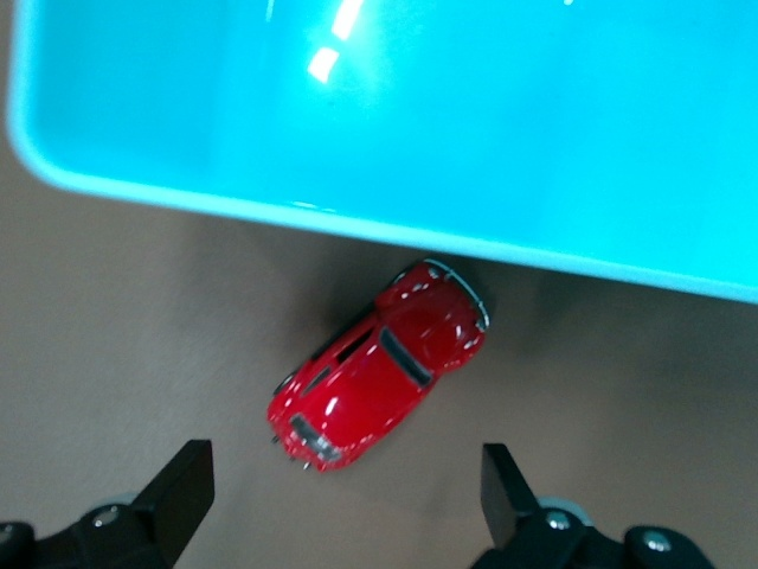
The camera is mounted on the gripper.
**How long is the little car in reality?**
110 millimeters

**What gripper opening do I need for the little car?**
46 millimeters

